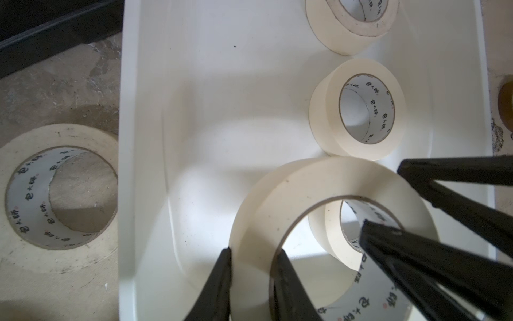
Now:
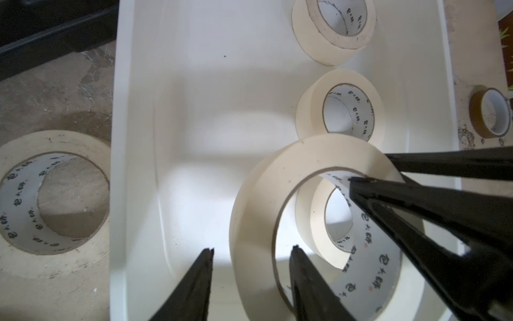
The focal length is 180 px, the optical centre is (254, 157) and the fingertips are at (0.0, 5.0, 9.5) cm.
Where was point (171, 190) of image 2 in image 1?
[181, 188]
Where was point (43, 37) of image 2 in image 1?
[50, 28]
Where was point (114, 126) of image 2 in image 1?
[121, 130]
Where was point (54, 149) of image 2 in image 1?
[63, 143]
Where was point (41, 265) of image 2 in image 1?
[53, 260]
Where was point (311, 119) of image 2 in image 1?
[327, 117]
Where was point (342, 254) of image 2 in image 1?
[358, 255]
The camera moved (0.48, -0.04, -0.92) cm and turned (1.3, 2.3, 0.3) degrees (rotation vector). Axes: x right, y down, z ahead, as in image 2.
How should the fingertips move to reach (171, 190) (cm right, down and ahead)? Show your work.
Match in image 1: (181, 188)
Lens distortion: small
Corrected for the turn = (181, 188) rotated by (-1.3, -2.3, -0.3) degrees = (172, 193)
Parallax in y = 193 - 190 = 3 px, too small to triangulate
Depth ≈ 19.8 cm
Right of the camera ≈ -9.1 cm
Down from the camera ≈ 3.4 cm
Offset = (right, down, depth) - fingertips = (-9.1, 3.4, 19.8) - (0.0, 5.0, 9.5) = (-9.1, -1.6, 10.3) cm
Between the fingers? no
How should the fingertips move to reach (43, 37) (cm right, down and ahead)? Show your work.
Match in image 1: (50, 28)
Lens distortion: small
Corrected for the turn = (50, 28) rotated by (-1.3, -2.3, -0.3) degrees = (36, 29)
Parallax in y = 29 - 37 = -8 px, too small to triangulate
Depth ≈ 15.5 cm
Right of the camera ≈ -18.2 cm
Down from the camera ≈ -9.7 cm
Offset = (right, down, depth) - fingertips = (-18.2, -9.7, 15.5) - (0.0, 5.0, 9.5) = (-18.2, -14.7, 6.0) cm
Between the fingers? no
